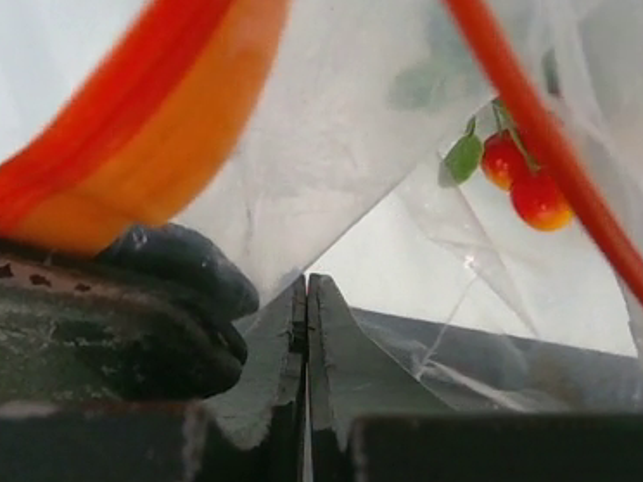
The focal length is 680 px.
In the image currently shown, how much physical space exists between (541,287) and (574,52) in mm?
109

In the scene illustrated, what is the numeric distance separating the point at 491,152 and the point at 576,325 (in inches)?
3.66

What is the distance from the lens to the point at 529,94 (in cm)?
26.7

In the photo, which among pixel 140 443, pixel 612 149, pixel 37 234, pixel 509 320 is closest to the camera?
pixel 140 443

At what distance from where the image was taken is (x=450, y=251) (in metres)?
0.333

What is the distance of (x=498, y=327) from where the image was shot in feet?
1.100

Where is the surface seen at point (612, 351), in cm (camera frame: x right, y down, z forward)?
(13.1, 4.9, 30.7)

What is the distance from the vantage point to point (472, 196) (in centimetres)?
31.1

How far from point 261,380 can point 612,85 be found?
21.8cm

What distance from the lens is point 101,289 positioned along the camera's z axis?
0.076 m

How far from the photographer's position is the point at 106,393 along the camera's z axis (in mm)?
84

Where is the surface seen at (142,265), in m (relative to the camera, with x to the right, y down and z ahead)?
(-0.022, 0.003, 0.082)

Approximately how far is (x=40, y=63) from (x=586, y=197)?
1.231 ft

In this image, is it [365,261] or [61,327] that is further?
[365,261]

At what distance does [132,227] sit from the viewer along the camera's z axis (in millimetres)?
84

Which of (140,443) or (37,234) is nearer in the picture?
(140,443)

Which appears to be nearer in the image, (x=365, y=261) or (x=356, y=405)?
(x=356, y=405)

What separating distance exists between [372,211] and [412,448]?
31.7 cm

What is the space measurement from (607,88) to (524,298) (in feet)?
0.352

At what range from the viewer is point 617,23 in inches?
9.71

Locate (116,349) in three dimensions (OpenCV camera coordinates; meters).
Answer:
(-0.024, 0.013, 0.080)

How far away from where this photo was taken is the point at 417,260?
1.136 feet

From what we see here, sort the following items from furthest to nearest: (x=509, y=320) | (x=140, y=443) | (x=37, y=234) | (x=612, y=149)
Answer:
(x=509, y=320) → (x=612, y=149) → (x=37, y=234) → (x=140, y=443)
